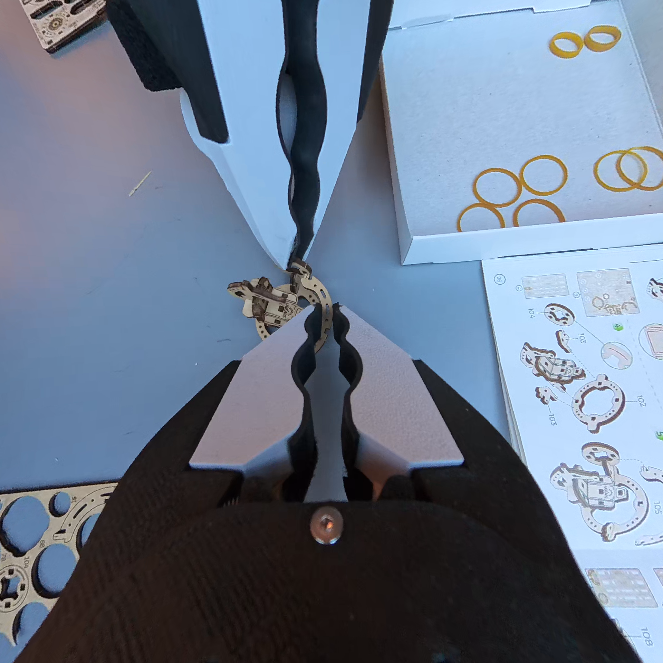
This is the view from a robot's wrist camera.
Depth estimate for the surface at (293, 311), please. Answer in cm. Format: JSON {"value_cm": 15.3}
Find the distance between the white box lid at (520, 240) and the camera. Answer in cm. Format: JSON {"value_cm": 14.7}
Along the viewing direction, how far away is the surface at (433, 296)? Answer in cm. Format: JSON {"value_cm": 16.6}
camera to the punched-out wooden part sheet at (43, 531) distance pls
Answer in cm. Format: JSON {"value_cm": 15.9}
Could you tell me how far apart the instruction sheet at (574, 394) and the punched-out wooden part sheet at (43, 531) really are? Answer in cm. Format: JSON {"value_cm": 30.2}
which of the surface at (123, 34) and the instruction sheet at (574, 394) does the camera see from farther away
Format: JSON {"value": "instruction sheet at (574, 394)"}
